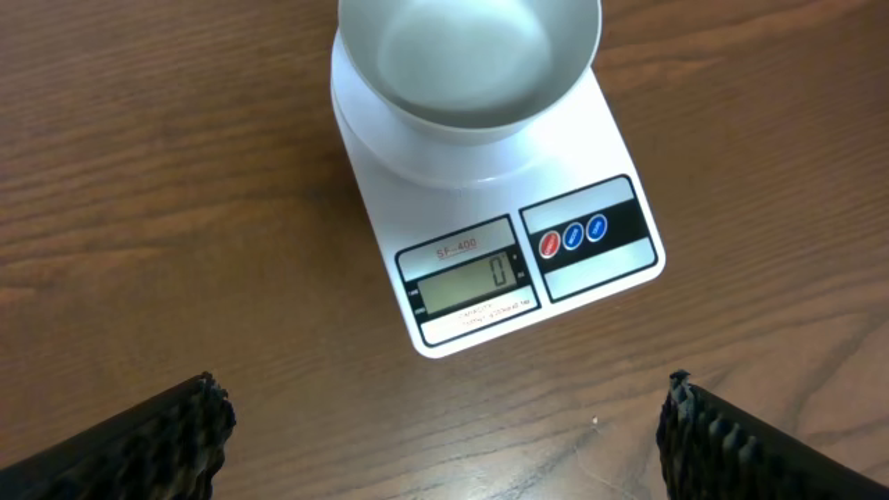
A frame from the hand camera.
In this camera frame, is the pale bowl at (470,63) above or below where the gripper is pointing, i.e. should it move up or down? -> It has to go up to point at the pale bowl.
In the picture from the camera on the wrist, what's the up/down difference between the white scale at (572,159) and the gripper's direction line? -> 6 millimeters up in the tool frame.
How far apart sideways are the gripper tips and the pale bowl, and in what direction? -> It comes to 12 millimeters to the right.
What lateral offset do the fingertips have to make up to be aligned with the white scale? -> Maybe 71 millimeters to the right.
